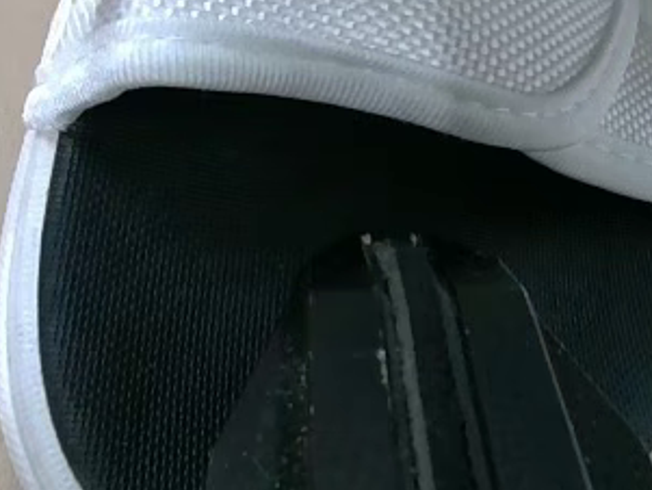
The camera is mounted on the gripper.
please estimate depth for point (570,417)
Measure in millimetres. Tell me briefly.
Its depth is about 62 millimetres.
Along the viewing direction, how far away is point (566,111)? Measure in millimetres. Tell me briefly.
Approximately 97 millimetres.
How much larger is the depth of point (22,176) than that of point (137,22)? Measure in millimetres. Tell me briefly.
Approximately 23 millimetres.
Depth to point (382,33), please. Measure in millimetres. Tell me briefly.
Approximately 83 millimetres.
How far is point (137,22) from point (81,252)? Measure in millimetres. Tell me briefly.
approx 30 millimetres
